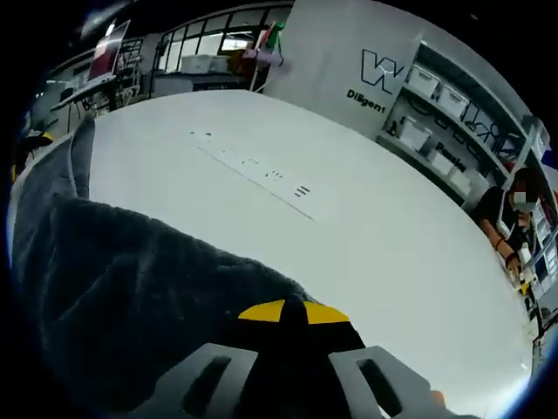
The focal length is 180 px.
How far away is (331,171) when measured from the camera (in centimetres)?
29.5

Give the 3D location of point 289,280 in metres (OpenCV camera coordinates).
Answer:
(0.000, 0.045, 0.128)

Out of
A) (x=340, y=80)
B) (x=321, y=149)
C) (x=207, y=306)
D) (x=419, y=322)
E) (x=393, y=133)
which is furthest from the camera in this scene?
(x=340, y=80)

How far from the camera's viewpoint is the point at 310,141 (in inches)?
14.83

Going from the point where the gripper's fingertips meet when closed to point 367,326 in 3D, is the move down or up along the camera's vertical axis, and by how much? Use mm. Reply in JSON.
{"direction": "down", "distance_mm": 33}

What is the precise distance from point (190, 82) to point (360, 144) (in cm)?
200.7

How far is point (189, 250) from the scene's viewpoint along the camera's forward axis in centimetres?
12.1

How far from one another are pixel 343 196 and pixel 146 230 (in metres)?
0.24

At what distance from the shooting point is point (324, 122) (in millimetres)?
598

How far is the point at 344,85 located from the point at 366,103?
35.3cm

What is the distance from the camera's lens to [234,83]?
6.089 feet

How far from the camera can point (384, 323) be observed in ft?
0.41

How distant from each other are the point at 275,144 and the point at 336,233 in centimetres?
20.7

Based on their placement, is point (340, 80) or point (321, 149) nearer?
point (321, 149)

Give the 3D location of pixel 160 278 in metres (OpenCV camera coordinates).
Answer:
(-0.086, 0.040, 0.096)

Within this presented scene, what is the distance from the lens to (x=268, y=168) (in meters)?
0.25

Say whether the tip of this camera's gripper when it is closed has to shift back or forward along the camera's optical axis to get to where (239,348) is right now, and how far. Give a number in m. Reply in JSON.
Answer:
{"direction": "back", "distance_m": 0.067}

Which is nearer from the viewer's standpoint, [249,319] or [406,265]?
[249,319]

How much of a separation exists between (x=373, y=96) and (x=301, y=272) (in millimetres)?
2416

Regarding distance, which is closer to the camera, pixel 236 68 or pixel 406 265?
pixel 406 265

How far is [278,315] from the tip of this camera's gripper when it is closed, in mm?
47

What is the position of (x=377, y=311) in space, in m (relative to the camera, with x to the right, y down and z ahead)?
(0.078, 0.082, 0.134)

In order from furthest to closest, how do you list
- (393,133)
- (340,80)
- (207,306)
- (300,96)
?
1. (300,96)
2. (340,80)
3. (393,133)
4. (207,306)

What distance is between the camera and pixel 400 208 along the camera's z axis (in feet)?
0.94

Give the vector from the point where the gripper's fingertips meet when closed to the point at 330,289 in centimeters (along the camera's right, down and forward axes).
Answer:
(2.2, 0.3, 1.3)

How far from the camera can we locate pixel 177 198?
16.2cm
